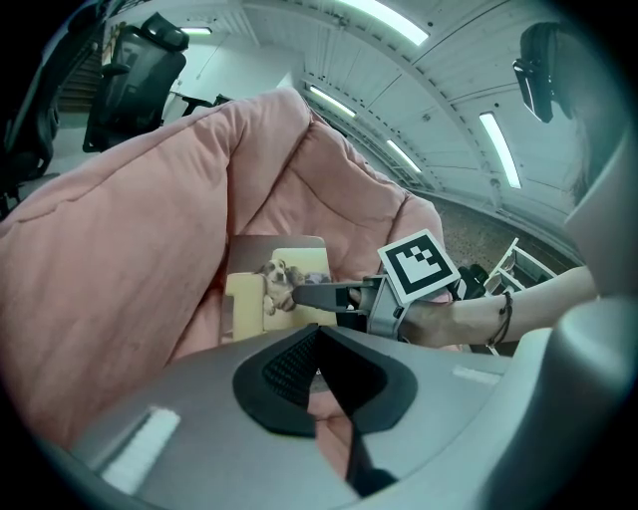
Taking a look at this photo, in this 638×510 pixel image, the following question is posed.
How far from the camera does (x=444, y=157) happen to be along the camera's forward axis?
8.385 ft

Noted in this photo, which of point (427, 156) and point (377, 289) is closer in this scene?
point (377, 289)

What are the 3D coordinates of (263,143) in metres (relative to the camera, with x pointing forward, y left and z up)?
(0.234, 0.098, 0.201)

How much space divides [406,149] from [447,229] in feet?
7.761

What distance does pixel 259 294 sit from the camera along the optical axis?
0.212 meters

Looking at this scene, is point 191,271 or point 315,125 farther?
point 315,125

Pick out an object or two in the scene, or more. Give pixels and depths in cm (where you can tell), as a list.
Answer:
- seat (120, 259)
- book (284, 284): 22.1 cm
- white rack (517, 263)

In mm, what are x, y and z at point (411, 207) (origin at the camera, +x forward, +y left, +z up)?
(445, -312, 152)

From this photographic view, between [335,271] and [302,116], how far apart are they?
398 millimetres

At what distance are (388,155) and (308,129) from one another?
16.332 feet

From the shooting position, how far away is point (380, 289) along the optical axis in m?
0.140

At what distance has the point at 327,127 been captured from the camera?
1.101 feet

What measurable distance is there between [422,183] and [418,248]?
18.155 feet

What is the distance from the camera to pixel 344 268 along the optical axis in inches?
15.01

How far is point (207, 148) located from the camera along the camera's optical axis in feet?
0.494

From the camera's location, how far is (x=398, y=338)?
0.128 m

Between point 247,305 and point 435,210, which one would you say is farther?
point 435,210

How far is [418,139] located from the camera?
2.688 metres
